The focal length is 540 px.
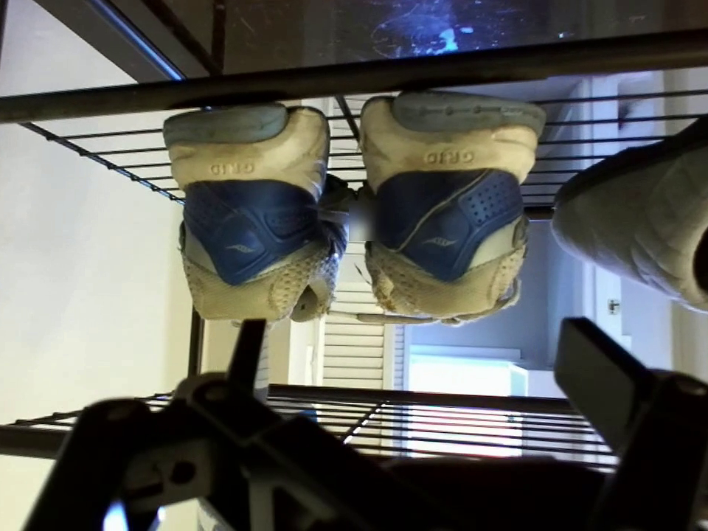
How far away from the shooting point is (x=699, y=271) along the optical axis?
32.3cm

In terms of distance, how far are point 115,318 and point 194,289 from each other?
0.737 metres

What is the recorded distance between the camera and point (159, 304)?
1.046 m

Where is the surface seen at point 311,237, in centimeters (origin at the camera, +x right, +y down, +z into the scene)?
(-2.2, -1.5, 27.6)

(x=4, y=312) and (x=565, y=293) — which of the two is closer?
(x=4, y=312)

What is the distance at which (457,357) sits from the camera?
270.3cm

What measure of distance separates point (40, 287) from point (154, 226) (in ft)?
0.991

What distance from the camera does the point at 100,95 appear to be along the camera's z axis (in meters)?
0.262

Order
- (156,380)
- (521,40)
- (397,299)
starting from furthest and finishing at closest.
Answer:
(156,380)
(521,40)
(397,299)

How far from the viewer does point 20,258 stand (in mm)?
701

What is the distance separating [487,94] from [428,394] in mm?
324

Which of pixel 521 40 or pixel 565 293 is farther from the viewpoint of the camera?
pixel 565 293

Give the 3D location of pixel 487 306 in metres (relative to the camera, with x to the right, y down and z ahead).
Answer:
(0.058, 0.018, 0.243)

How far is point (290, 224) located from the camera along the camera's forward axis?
0.857 feet

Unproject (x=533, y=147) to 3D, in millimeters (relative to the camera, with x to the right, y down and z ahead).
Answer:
(80, -53, 251)

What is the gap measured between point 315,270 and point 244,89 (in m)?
0.095

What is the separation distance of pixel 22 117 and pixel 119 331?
721mm

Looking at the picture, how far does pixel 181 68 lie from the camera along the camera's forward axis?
0.508 metres

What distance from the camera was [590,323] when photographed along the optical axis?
15.2 centimetres

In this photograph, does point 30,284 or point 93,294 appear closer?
point 30,284

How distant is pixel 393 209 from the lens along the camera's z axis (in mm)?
249

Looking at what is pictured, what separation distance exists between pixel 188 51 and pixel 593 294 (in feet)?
6.027

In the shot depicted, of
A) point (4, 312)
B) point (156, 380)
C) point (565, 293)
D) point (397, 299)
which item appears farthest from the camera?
point (565, 293)
